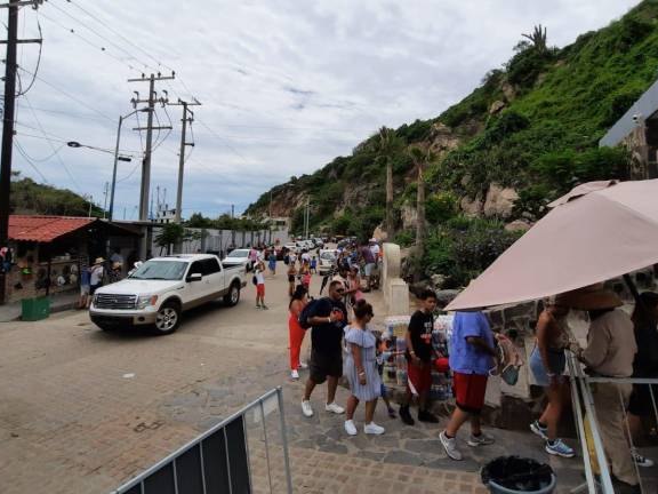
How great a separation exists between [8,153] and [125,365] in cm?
1013

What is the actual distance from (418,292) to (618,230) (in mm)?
2746

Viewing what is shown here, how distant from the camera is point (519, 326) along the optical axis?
264 inches

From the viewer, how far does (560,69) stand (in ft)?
103

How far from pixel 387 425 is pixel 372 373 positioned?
2.48 feet

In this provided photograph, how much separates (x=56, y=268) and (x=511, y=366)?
16.7 m

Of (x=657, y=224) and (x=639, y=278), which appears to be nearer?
(x=657, y=224)

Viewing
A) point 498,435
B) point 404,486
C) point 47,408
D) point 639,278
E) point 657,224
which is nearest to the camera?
point 657,224

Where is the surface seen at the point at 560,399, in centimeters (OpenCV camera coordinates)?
(224, 148, 376)

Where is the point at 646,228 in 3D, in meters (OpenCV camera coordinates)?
(1.47, -0.09, 1.79)

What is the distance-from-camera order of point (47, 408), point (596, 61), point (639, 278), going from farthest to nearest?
point (596, 61) > point (639, 278) > point (47, 408)

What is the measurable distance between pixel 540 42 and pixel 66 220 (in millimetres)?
42439

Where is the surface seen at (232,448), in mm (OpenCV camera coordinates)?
(-591, 1244, 2445)

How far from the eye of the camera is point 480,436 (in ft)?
13.7

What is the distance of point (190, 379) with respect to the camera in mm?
6471

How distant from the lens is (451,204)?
22069 millimetres

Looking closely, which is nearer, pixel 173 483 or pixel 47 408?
pixel 173 483

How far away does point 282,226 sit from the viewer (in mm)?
72481

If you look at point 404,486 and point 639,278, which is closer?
point 404,486

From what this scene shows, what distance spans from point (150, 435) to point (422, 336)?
133 inches

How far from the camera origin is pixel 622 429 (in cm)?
306

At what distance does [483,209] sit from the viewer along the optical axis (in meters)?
19.1

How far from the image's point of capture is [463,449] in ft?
13.3
